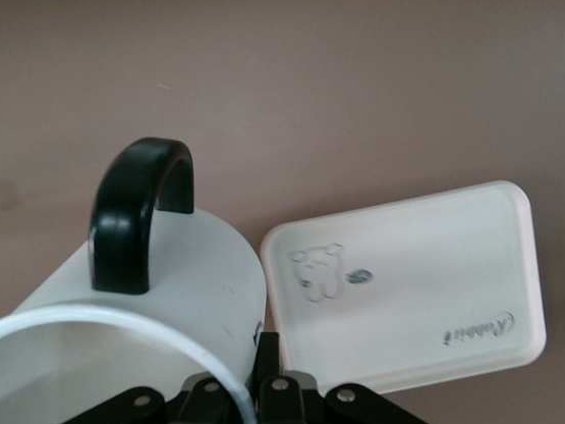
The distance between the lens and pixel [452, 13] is 0.422m.
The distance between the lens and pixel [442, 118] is 0.435m.
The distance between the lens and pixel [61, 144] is 0.432m.
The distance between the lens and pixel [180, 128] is 0.432m.
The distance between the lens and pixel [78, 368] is 0.165m.
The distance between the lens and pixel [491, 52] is 0.427m.
